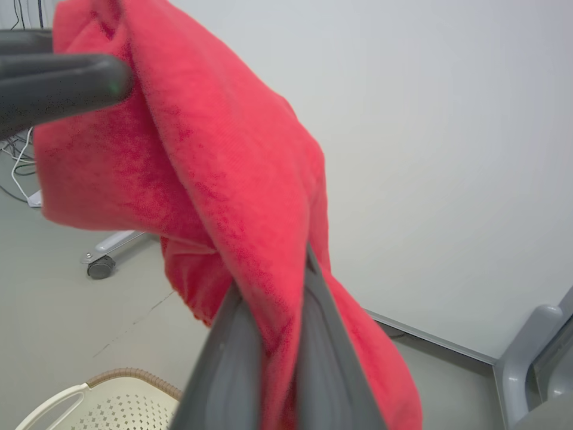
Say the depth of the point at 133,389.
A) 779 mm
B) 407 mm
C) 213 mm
B) 407 mm
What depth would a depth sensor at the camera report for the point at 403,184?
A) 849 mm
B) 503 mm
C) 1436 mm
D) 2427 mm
B) 503 mm
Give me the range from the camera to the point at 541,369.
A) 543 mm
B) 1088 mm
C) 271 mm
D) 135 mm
A) 543 mm
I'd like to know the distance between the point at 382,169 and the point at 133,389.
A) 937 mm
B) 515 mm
B) 515 mm
